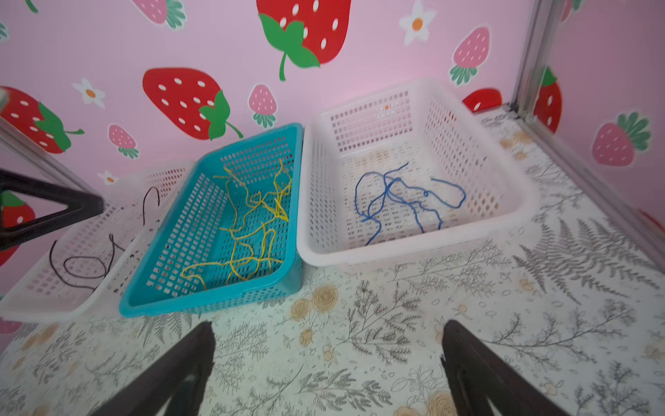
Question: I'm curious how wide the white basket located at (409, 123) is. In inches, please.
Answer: about 10.3 in

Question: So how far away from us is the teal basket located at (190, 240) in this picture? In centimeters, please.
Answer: about 44.2 cm

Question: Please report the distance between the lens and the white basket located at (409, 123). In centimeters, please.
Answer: about 49.2 cm

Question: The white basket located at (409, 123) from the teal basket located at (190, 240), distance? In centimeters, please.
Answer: about 49.1 cm

